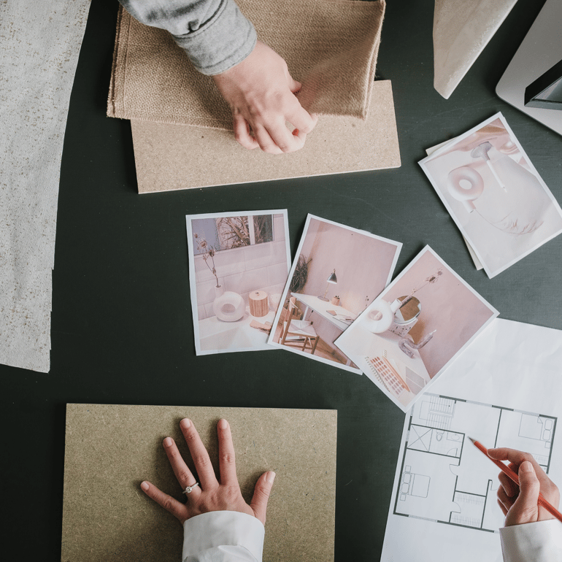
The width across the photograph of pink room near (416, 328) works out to 13 cm.
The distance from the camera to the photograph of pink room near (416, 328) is 78 cm.
